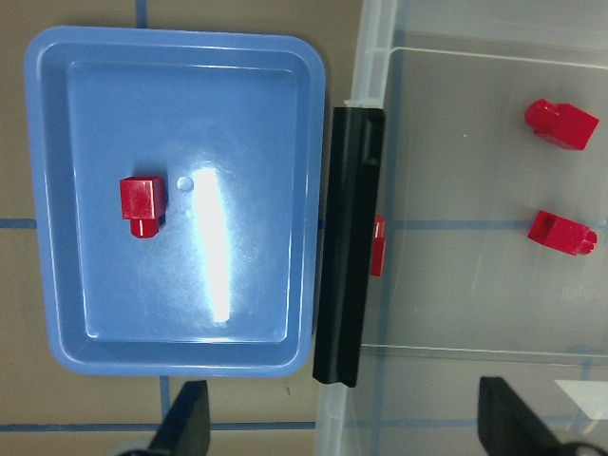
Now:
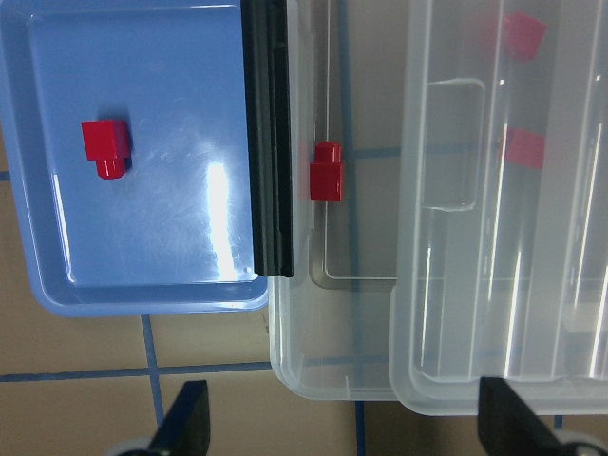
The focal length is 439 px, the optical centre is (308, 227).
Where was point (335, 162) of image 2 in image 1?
[379, 237]
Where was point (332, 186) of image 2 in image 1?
[374, 262]
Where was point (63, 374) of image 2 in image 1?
[71, 427]
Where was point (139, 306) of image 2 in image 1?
[159, 366]
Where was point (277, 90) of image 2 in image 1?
[362, 205]
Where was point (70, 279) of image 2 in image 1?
[89, 332]
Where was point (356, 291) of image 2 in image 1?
[382, 359]
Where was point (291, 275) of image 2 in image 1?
[353, 385]
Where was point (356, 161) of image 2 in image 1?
[395, 233]
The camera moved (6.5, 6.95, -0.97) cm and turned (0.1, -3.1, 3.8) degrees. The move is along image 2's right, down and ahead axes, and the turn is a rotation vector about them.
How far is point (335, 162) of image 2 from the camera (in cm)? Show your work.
In image 1: (379, 237)
Lens distortion: small
Corrected for the turn = (379, 237) rotated by (-0.1, 3.1, -3.8) degrees = (404, 232)
Shift in y = 232 - 162 = 70 px
Pixels from centre = 232 - 227 = 5 px
Depth = (focal length × move down - pixels from centre × move ahead) / shift = (439 × 6.95 - 5 × (-0.97)) / 70 = (3051.05 - (-4.85)) / 70 = 3055.9 / 70 = 43.7 cm
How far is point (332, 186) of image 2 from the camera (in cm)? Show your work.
In image 1: (374, 262)
Lens distortion: small
Corrected for the turn = (374, 262) rotated by (-0.1, 3.1, -3.8) degrees = (401, 258)
Shift in y = 258 - 186 = 72 px
Pixels from centre = 258 - 227 = 31 px
Depth = (focal length × move down - pixels from centre × move ahead) / shift = (439 × 6.95 - 31 × (-0.97)) / 72 = (3051.05 - (-30.07)) / 72 = 3081.12 / 72 = 42.8 cm
